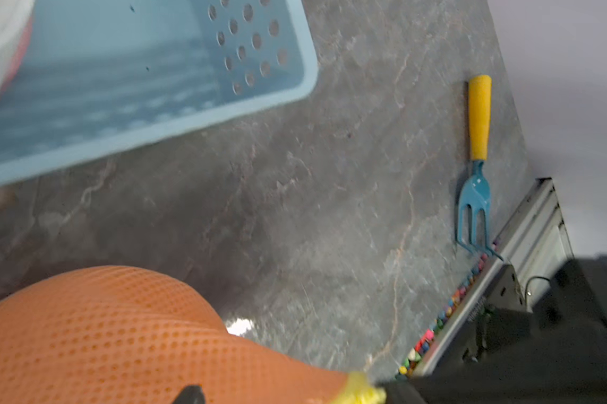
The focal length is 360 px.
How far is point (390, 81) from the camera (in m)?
0.36
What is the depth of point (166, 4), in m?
0.23
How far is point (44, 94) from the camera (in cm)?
18.5
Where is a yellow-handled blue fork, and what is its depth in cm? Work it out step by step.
Location: (477, 141)
Edge pixels: (472, 78), (475, 254)
Size in the image = sqrt((475 - 472)^2 + (254 - 78)^2) = 176 px
True size: about 20.3 cm
Depth = focal length * true size / size in the image = 360 * 20.3 / 176 = 41.5 cm
